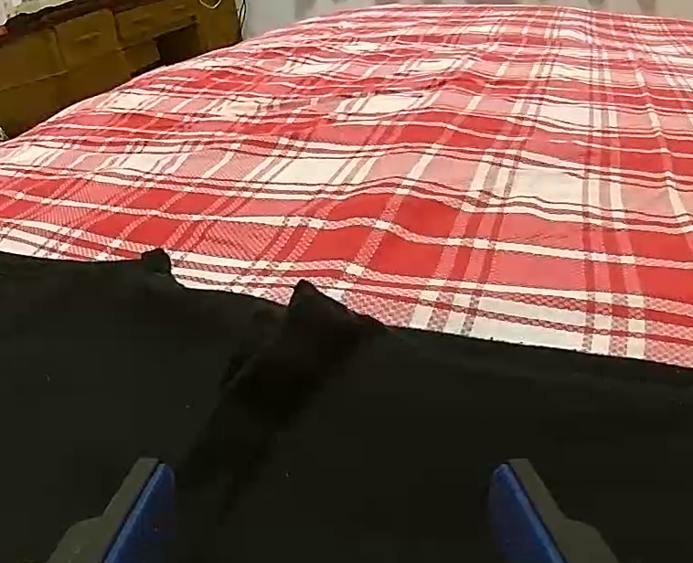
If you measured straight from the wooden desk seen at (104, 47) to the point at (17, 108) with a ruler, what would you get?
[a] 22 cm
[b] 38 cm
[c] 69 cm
[b]
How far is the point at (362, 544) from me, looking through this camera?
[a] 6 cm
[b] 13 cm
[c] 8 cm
[b]
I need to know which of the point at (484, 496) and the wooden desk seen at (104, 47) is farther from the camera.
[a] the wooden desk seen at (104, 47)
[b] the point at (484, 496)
[a]
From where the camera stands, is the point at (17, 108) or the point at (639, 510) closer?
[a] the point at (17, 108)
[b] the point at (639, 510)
[b]
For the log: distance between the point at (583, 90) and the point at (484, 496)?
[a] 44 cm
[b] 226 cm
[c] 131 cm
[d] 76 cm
[a]
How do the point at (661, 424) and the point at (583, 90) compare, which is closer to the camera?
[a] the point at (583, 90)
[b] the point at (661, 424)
[b]
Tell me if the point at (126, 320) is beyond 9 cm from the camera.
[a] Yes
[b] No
[a]
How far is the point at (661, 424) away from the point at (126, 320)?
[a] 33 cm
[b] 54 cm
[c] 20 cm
[c]
